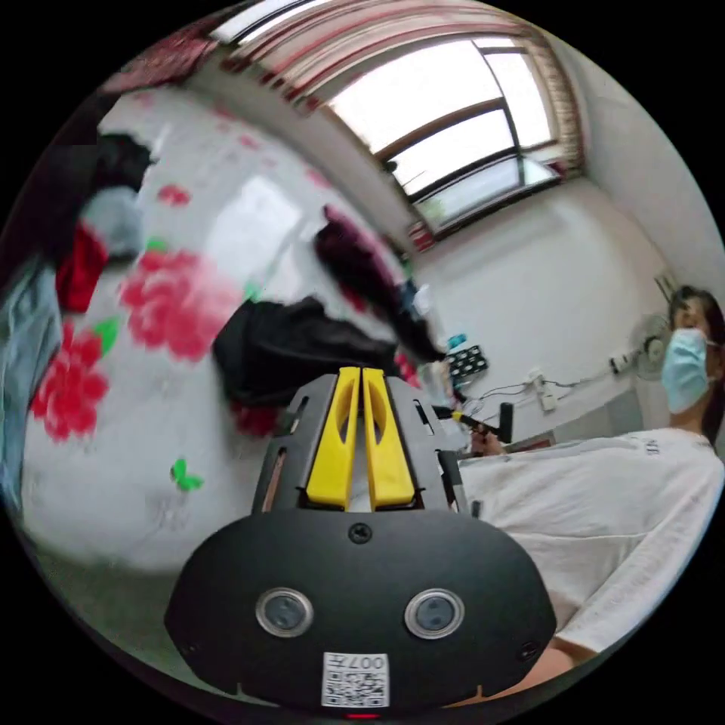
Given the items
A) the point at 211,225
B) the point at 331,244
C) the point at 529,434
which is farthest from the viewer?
the point at 529,434

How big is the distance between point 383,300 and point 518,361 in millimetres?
1515

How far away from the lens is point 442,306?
7.205ft

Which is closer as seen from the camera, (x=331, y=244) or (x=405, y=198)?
(x=331, y=244)

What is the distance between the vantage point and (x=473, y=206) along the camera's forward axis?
1747 mm

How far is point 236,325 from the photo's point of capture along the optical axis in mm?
315

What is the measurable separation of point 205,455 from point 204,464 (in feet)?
0.038

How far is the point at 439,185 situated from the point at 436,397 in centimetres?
252.8

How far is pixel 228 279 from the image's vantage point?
0.361 metres

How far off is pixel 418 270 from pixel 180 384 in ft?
8.864

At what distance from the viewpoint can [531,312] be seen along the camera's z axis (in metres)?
1.615

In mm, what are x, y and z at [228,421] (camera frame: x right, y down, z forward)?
(-202, 77, 272)

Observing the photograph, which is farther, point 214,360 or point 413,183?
point 413,183

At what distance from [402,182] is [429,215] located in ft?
1.700

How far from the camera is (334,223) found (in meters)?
0.688

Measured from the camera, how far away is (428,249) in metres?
2.356

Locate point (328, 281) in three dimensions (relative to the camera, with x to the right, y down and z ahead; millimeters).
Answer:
(-127, -311, 704)

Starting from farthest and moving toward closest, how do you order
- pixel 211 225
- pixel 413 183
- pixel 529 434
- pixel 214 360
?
1. pixel 413 183
2. pixel 529 434
3. pixel 211 225
4. pixel 214 360

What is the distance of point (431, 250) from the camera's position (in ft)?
7.676

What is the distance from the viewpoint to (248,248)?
0.435 meters

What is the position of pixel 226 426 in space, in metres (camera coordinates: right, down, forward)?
(-0.202, 0.083, 0.268)

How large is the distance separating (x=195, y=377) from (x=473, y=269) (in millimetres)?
2521

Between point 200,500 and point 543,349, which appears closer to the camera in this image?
point 200,500
